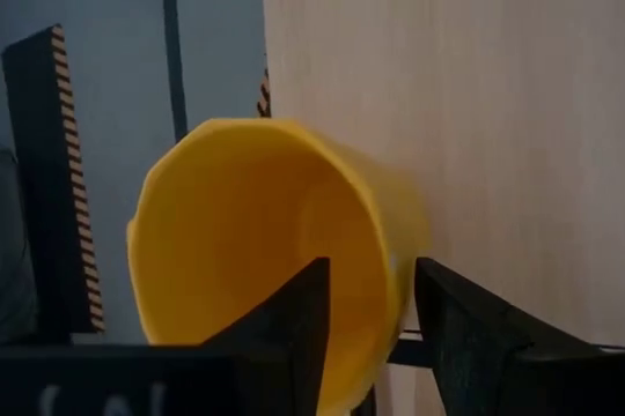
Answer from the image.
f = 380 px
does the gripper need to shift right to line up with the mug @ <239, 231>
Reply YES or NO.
NO
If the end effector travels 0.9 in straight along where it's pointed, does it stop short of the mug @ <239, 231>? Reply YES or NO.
YES
